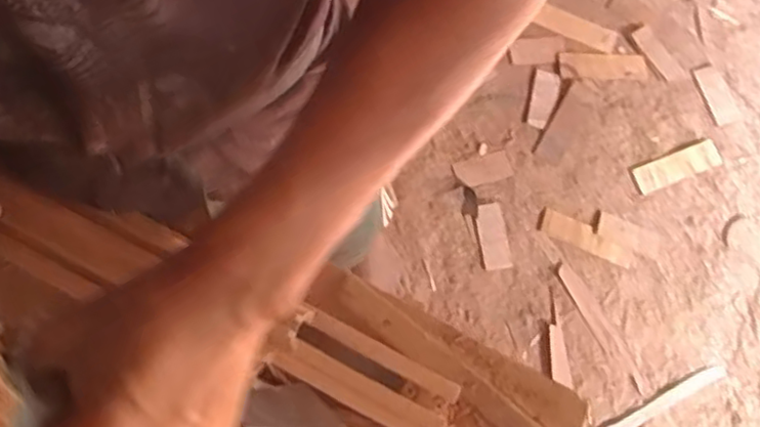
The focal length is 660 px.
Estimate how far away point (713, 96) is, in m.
1.407
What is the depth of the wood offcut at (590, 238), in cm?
132.2
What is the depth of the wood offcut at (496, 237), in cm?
130.8
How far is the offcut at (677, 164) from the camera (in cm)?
137.0
